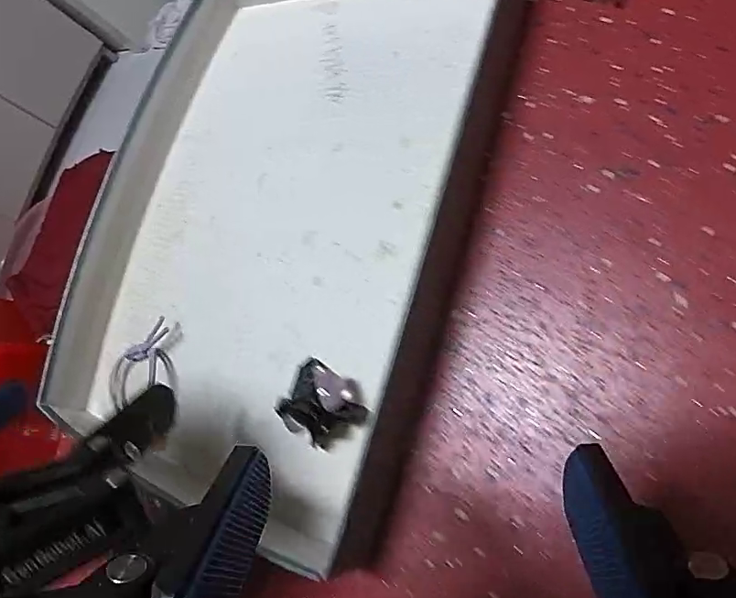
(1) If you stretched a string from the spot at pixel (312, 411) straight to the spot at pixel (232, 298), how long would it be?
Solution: Roughly 8.5 cm.
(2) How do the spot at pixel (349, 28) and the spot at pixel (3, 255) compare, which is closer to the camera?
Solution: The spot at pixel (349, 28).
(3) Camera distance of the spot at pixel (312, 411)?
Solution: Roughly 21.4 cm.
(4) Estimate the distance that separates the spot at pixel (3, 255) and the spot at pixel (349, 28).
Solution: Roughly 149.1 cm.
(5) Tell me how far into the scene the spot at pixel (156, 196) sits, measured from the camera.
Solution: Roughly 32.3 cm.
